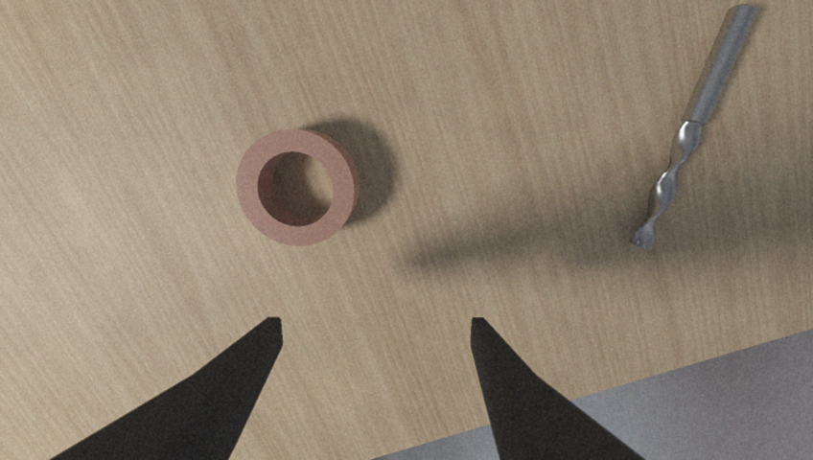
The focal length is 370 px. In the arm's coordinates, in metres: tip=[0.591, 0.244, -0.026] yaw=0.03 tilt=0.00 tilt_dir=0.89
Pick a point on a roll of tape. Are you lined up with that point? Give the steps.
Roll of tape: pixel (267, 200)
Where the gripper would land: (383, 281)
Error right in the image ≈ -0.051 m
Error up in the image ≈ 0.044 m
Image right, in the arm's axes = (cos(yaw), sin(yaw)) = (cos(0.03), sin(0.03)) = (1.000, 0.030)
Image up, in the arm's axes = (-sin(yaw), cos(yaw)) = (-0.030, 1.000)
Move = error right · image right + error up · image up = -0.051 · (1.000, 0.030) + 0.044 · (-0.030, 1.000) = (-0.052, 0.042) m
New position = tip + move = (0.591, 0.244) + (-0.052, 0.042) = (0.539, 0.286) m
Distance to move = √((-0.052)² + 0.042²) = 0.067 m
Lined up (within 0.02 m)? 0.067 ≥ 0.02, so no
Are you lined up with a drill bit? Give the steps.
Drill bit: pixel (697, 114)
Where the gripper would land: (383, 281)
Error right in the image ≈ 0.137 m
Error up in the image ≈ 0.082 m
Image right, in the arm's axes = (cos(yaw), sin(yaw)) = (cos(0.03), sin(0.03)) = (1.000, 0.030)
Image up, in the arm's axes = (-sin(yaw), cos(yaw)) = (-0.030, 1.000)
Move = error right · image right + error up · image up = 0.137 · (1.000, 0.030) + 0.082 · (-0.030, 1.000) = (0.135, 0.086) m
New position = tip + move = (0.591, 0.244) + (0.135, 0.086) = (0.726, 0.330) m
Distance to move = √(0.135² + 0.086²) = 0.160 m
Lined up (within 0.02 m)? 0.160 ≥ 0.02, so no
